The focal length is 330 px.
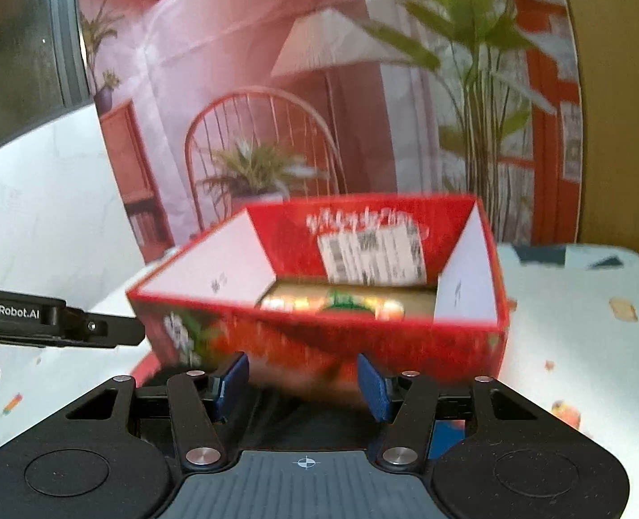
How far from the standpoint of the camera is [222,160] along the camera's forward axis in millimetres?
758

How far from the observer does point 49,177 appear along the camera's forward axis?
890 millimetres

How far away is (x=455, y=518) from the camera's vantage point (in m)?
0.038

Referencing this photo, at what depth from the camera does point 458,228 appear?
358mm

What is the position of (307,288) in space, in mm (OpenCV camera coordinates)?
(-17, 40, 458)

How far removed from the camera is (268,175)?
0.738m

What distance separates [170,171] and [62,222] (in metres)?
0.562

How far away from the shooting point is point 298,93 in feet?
2.046

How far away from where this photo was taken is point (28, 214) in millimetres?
863

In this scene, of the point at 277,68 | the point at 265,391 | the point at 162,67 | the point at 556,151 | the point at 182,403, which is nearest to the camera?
the point at 182,403

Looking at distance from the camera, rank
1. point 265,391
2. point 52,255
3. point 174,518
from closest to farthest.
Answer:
point 174,518 < point 265,391 < point 52,255

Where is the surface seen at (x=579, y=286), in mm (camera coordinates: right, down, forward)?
(360, 30, 358)

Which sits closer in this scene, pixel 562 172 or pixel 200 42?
pixel 562 172

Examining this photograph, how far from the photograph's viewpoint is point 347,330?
0.627 feet

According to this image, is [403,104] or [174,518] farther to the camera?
[403,104]

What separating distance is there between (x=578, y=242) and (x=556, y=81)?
12.64 inches

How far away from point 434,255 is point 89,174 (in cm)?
118.2

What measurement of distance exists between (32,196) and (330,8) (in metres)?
1.137

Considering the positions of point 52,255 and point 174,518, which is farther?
point 52,255

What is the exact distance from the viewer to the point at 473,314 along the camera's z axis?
0.218 metres

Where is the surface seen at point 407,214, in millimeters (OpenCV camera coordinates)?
(101, -52, 376)

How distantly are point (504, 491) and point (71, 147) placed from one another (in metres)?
1.351

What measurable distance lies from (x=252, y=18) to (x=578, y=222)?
0.785 metres
